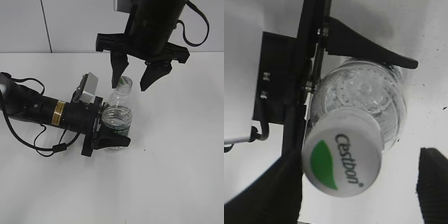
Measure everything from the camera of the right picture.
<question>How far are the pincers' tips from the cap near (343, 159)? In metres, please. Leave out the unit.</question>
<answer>0.012</answer>
